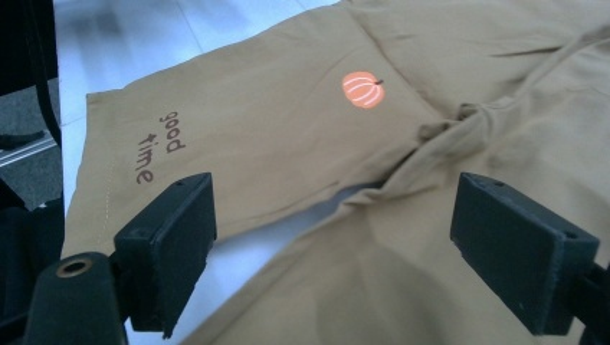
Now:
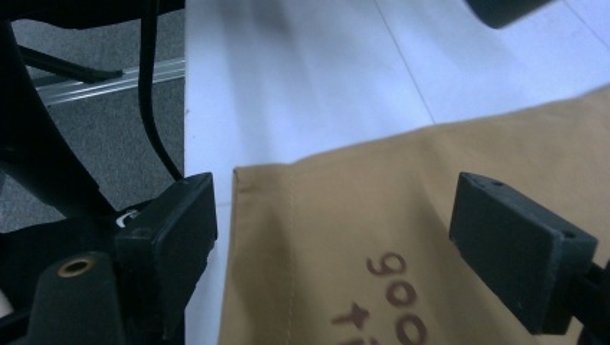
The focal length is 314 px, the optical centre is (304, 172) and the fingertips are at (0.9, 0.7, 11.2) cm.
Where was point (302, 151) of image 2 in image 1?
[129, 81]
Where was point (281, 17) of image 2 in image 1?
[116, 21]
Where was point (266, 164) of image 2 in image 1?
[106, 91]
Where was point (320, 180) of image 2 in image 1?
[138, 92]
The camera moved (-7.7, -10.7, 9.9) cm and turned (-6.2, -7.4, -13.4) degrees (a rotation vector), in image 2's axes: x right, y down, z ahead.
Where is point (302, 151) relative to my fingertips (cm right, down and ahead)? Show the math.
In image 1: (129, 81)
Lens distortion: small
Without the rotation = (129, 81) rotated by (6.2, 7.4, 13.4) degrees = (201, 16)
Shift in y = 16 − 151 = -135 px
Pixels from centre = 16 − 172 = -156 px
Depth = (focal length × move down − pixels from centre × move ahead) ÷ shift = (314 × (-10.7) − (-156) × 9.9) ÷ (-135) = (-3359.8 − (-1544.4)) ÷ (-135) = -1815.4 ÷ (-135) = 13.4 cm
Right of the camera = (x − centre x) × depth ÷ focal length = (302 − 304) × 13.4 ÷ 314 = -0.1 cm
Down from the camera = (y − centre y) × depth ÷ focal length = (151 − 172) × 13.4 ÷ 314 = -0.9 cm
From the fingertips = (right, down, depth) − fingertips = (-0.1, -0.9, 13.4) − (0.9, 0.7, 11.2) = (-1.0, -1.6, 2.2) cm
Between the fingers? no
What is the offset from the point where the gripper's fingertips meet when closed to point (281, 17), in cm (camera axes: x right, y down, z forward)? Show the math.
In image 1: (116, 21)
Lens distortion: small
Without the rotation = (116, 21) rotated by (6.2, 7.4, 13.4) degrees = (200, -48)
Shift in x = 200 − 281 = -81 px
Pixels from centre = 200 − 304 = -104 px
Depth = (focal length × move right − pixels from centre × move ahead) ÷ shift = (314 × (-7.7) − (-104) × 9.9) ÷ (-81) = (-2417.8 − (-1029.6)) ÷ (-81) = -1388.2 ÷ (-81) = 17.1 cm
Right of the camera = (x − centre x) × depth ÷ focal length = (281 − 304) × 17.1 ÷ 314 = -1.3 cm
Down from the camera = (y − centre y) × depth ÷ focal length = (17 − 172) × 17.1 ÷ 314 = -8.4 cm
From the fingertips = (right, down, depth) − fingertips = (-1.3, -8.4, 17.1) − (0.9, 0.7, 11.2) = (-2.2, -9.1, 5.9) cm
Between the fingers? no
